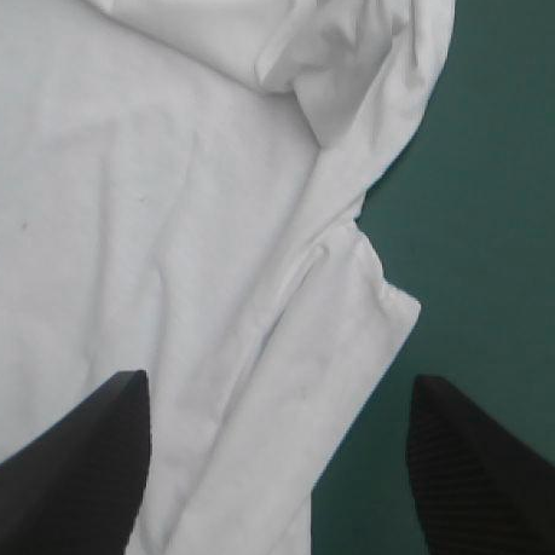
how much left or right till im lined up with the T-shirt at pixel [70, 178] Left by 12.6 cm
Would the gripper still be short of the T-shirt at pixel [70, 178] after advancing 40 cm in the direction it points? No
